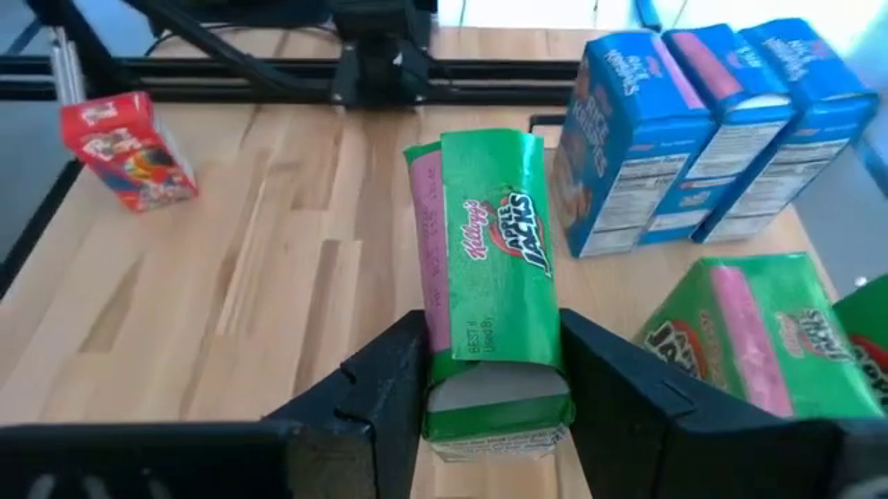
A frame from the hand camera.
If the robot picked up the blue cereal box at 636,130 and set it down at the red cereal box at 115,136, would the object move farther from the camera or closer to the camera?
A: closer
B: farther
B: farther
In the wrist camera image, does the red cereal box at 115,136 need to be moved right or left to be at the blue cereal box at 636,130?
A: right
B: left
A: right
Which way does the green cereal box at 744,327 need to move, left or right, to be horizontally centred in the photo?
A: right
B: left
B: left
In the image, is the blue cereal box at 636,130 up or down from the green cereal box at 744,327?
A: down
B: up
B: up
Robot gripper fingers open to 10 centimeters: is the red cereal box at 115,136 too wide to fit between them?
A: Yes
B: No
B: No
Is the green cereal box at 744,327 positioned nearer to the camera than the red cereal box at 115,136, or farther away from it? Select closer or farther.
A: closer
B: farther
A: closer
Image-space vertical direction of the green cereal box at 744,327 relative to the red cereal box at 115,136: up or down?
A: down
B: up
A: down
